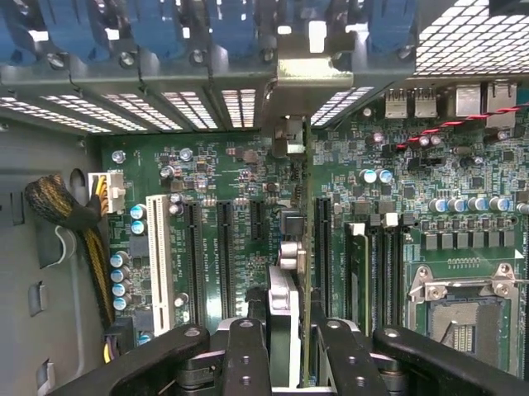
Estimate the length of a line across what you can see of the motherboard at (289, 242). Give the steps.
Real size ≈ 27.1 cm
Edges: (110, 240), (523, 245)
Size in the image = √((523 − 110)² + (245 − 240)²) = 413 px
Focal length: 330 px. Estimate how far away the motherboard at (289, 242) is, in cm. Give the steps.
Distance = focal length × real size / size in the image = 330 × 27.1 / 413 = 21.7 cm
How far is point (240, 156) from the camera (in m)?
0.204
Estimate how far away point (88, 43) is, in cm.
8.3
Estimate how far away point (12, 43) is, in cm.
8.4
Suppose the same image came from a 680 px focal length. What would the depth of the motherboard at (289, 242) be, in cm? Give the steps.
Distance = focal length × real size / size in the image = 680 × 27.1 / 413 = 44.6 cm
